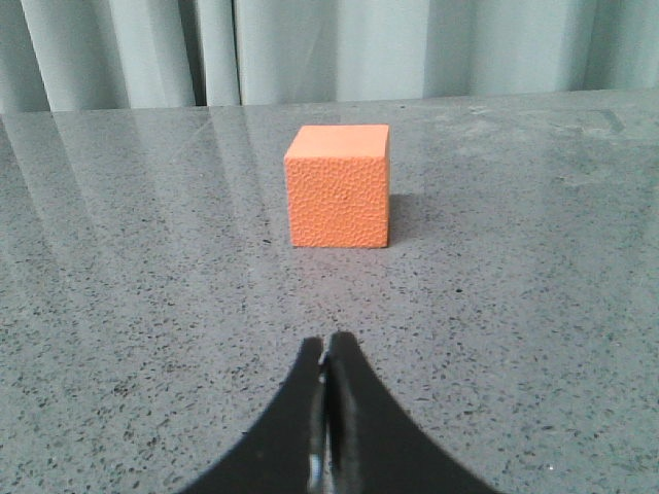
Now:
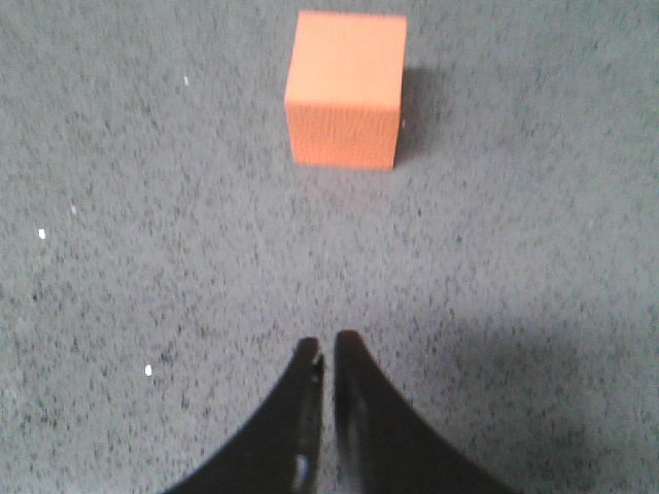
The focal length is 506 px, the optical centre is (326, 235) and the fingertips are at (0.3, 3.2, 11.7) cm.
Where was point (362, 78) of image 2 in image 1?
[352, 146]
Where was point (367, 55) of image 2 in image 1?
[356, 138]
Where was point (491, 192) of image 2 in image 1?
[487, 259]
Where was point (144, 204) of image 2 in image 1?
[139, 275]
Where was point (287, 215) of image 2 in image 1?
[281, 278]
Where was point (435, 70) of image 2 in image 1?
[422, 195]
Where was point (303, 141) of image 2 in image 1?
[300, 211]
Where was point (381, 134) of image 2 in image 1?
[372, 196]
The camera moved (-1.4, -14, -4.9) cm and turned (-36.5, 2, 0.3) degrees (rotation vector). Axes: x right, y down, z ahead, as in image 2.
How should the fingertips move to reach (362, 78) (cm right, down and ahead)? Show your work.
In image 1: (352, 146)
Lens distortion: small
Corrected for the turn = (352, 146) rotated by (36.5, -2, -0.3) degrees = (339, -297)
Parallax in y = -297 − 78 = -375 px
Pixels from centre = -297 − 235 = -532 px
Depth = (focal length × move down − pixels from centre × move ahead) / parallax = (506 × (-14) − (-532) × (-4.9)) / (-375) = (-7084 − 2606.8) / (-375) = -9690.8 / (-375) = 25.8 cm
Right of the camera = (x − centre x) × depth / focal length = (362 − 326) × 25.8 / 506 = 1.8 cm
Down from the camera = (y − centre y) × depth / focal length = (78 − 235) × 25.8 / 506 = -8.0 cm
Offset = (right, down, depth) − fingertips = (1.8, -8.0, 25.8) − (0.3, 3.2, 11.7) = (1.5, -11.2, 14.1) cm
Is that point where the fingertips would close? no
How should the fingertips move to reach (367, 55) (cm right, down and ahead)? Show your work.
In image 1: (356, 138)
Lens distortion: small
Corrected for the turn = (356, 138) rotated by (36.5, -2, -0.3) degrees = (345, -314)
Parallax in y = -314 − 55 = -369 px
Pixels from centre = -314 − 235 = -549 px
Depth = (focal length × move down − pixels from centre × move ahead) / parallax = (506 × (-14) − (-549) × (-4.9)) / (-369) = (-7084 − 2690.1) / (-369) = -9774.1 / (-369) = 26.5 cm
Right of the camera = (x − centre x) × depth / focal length = (367 − 326) × 26.5 / 506 = 2.1 cm
Down from the camera = (y − centre y) × depth / focal length = (55 − 235) × 26.5 / 506 = -9.4 cm
Offset = (right, down, depth) − fingertips = (2.1, -9.4, 26.5) − (0.3, 3.2, 11.7) = (1.8, -12.6, 14.8) cm
Is that point where the fingertips would close? no
